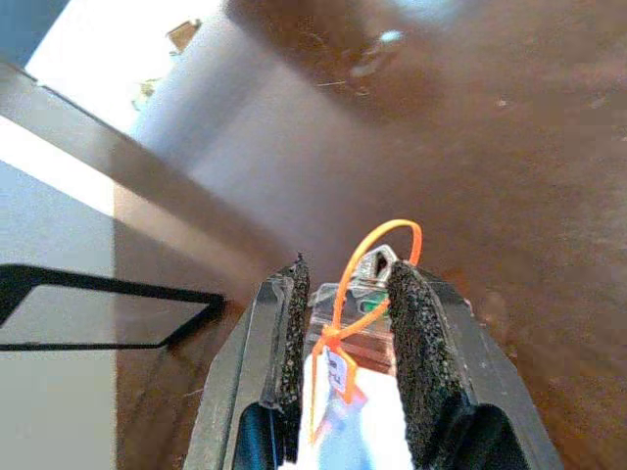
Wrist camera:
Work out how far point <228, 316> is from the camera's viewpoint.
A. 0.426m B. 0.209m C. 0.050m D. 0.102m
B

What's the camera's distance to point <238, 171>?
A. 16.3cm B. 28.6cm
B

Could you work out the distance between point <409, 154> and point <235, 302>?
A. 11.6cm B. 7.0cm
A

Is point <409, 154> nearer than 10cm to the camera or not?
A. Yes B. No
B

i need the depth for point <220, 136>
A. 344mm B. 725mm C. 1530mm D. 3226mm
A

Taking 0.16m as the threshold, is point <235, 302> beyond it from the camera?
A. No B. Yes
B

